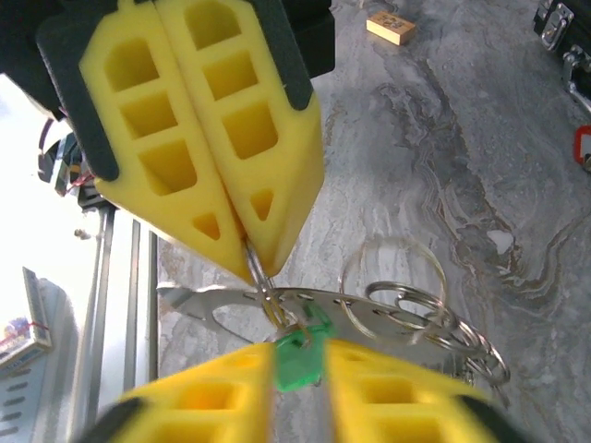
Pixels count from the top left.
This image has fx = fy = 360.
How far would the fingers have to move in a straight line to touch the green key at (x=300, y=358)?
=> 1.8 centimeters
